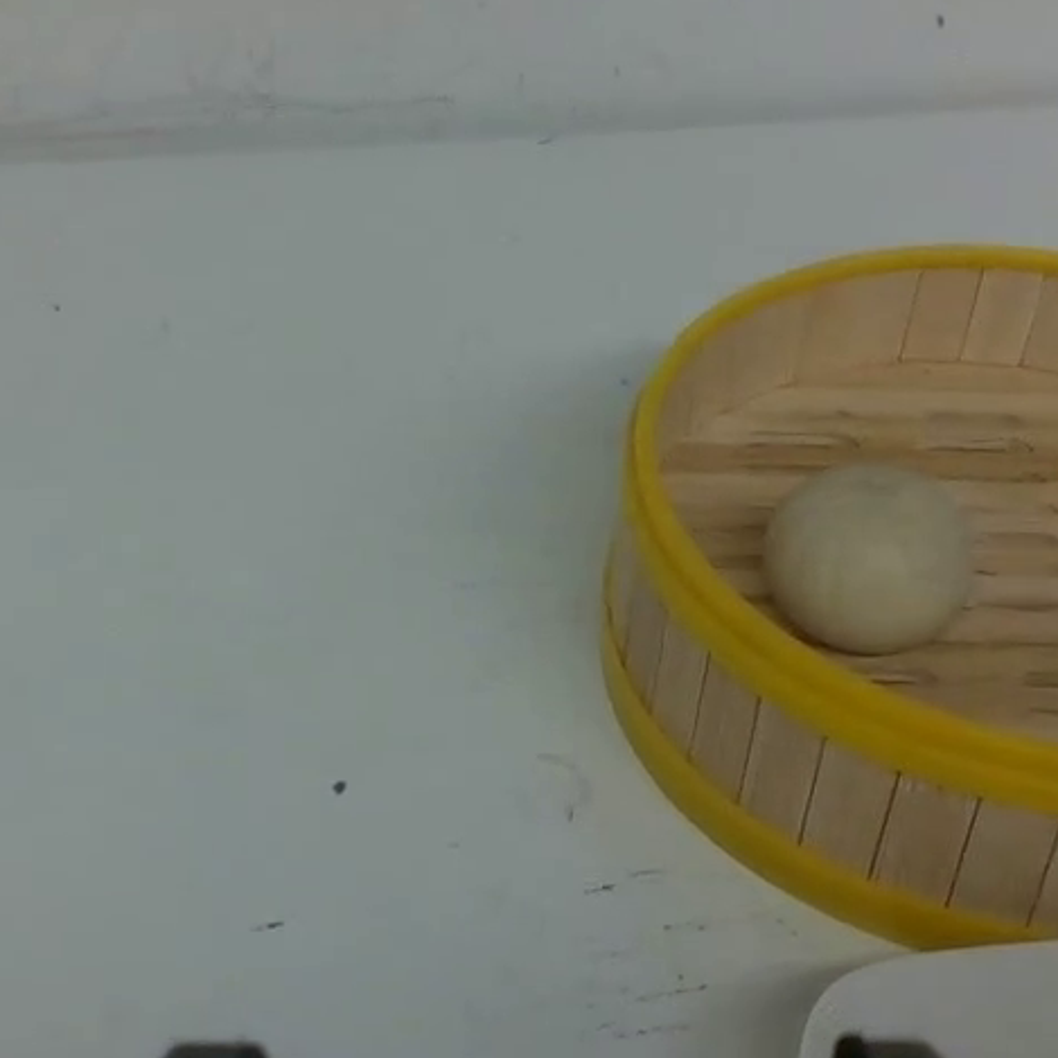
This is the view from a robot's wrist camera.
Q1. If this photo were flipped left-to-right, on which side would the off-white bun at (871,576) appear, left or right?
A1. left

Q2. Where would you grab the off-white bun, its right or left side, to pull it out toward the nearest side edge of the image?
A2. right

Q3. If an object sitting exactly at the photo's centre swapped places with the basket at (860,779), which way would that object move, left or right?
A3. right

